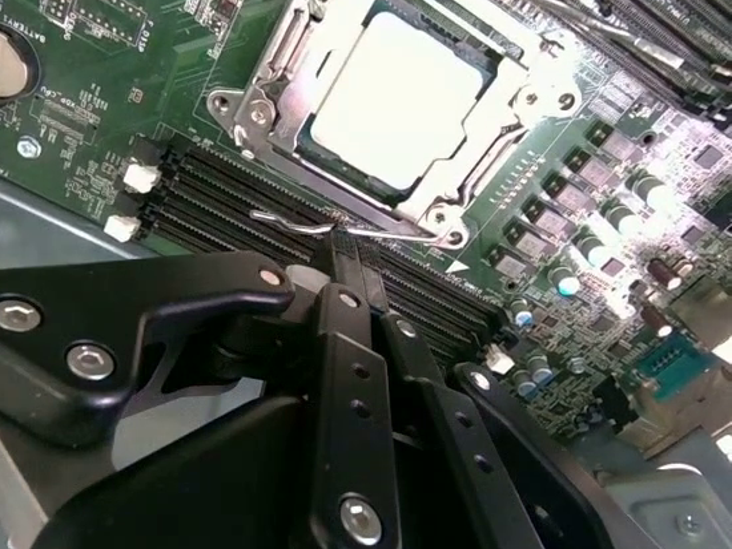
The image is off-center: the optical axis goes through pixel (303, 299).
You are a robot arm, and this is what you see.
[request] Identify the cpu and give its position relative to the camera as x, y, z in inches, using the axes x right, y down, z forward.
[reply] 1.2, -2.4, 6.3
